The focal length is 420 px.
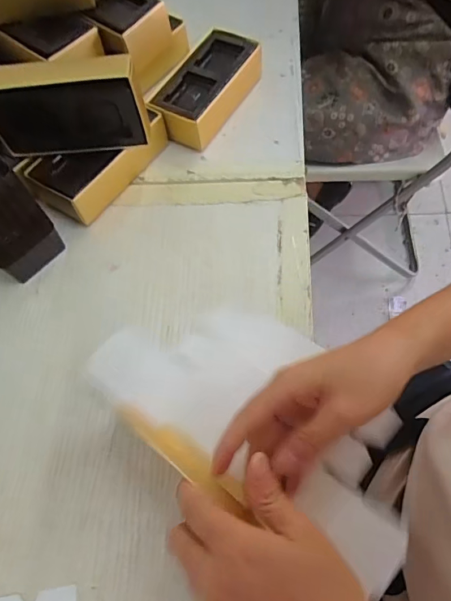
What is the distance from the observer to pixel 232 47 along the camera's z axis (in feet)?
1.44

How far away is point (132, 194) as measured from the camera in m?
0.40

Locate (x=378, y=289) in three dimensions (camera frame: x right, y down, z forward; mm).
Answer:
(436, -17, 1173)

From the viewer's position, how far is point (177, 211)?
390mm

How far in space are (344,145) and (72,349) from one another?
600 mm

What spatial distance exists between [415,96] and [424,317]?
1.889 ft

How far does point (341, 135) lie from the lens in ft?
2.40

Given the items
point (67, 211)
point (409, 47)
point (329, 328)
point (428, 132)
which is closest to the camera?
point (67, 211)

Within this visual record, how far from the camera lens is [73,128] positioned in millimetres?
374

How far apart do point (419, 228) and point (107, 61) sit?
107.7cm

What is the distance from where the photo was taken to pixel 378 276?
118.5 centimetres

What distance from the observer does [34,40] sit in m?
0.40

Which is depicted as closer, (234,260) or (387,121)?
(234,260)

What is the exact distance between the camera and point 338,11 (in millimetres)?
731

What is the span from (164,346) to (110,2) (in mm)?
329

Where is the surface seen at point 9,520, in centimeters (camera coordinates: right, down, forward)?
(-14.3, 15.0, 27.3)

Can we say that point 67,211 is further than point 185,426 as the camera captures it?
Yes

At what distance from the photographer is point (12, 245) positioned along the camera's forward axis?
0.34 m

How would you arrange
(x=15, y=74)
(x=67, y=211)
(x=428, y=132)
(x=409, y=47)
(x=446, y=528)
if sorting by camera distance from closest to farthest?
(x=446, y=528), (x=15, y=74), (x=67, y=211), (x=409, y=47), (x=428, y=132)

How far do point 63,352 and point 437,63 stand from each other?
27.25 inches

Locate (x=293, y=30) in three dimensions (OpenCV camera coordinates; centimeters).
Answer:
(7.6, -27.7, 48.9)

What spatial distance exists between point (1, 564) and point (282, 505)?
7.47 inches

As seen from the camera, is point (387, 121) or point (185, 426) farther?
point (387, 121)
